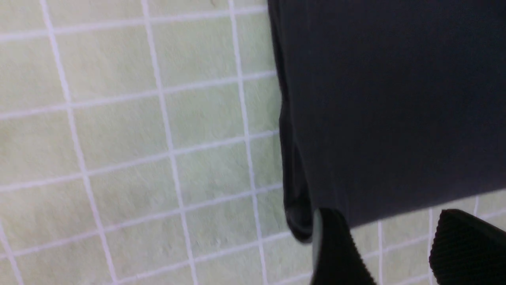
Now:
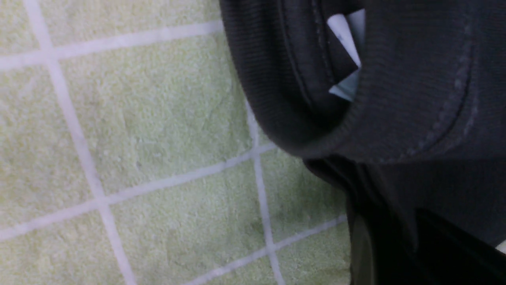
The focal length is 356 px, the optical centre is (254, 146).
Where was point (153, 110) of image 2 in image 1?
[288, 257]
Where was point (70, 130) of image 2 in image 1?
[261, 265]
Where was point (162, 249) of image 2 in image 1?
out of view
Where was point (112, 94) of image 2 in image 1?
[276, 253]
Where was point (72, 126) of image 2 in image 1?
[262, 264]
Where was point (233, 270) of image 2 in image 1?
out of view
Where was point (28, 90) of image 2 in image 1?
[251, 254]
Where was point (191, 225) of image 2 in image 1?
out of view
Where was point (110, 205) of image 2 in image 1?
out of view
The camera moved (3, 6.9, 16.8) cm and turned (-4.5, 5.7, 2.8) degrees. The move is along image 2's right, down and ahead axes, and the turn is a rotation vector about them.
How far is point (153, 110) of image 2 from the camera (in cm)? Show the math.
Same point in image 1: (288, 257)
Lens distortion: small
Without the rotation = (288, 257) rotated by (4.5, -5.7, -2.8) degrees = (257, 226)
Disparity in y = 226 - 110 = 116 px
Pixels from centre = 226 - 146 = 80 px
Depth = (focal length * move down - pixels from centre * move ahead) / disparity = (356 * 6.9 - 80 * 16.8) / 116 = (2456.4 - 1344) / 116 = 1112.4 / 116 = 9.6 cm
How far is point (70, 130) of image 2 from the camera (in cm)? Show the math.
Same point in image 1: (261, 265)
Lens distortion: small
Without the rotation = (261, 265) rotated by (4.5, -5.7, -2.8) degrees = (231, 235)
Disparity in x = 231 - 70 = 161 px
Pixels from centre = 231 - 254 = -23 px
Depth = (focal length * move right - pixels from centre * move ahead) / disparity = (356 * 3 - (-23) * 16.8) / 161 = (1068 - (-386.4)) / 161 = 1454.4 / 161 = 9.0 cm
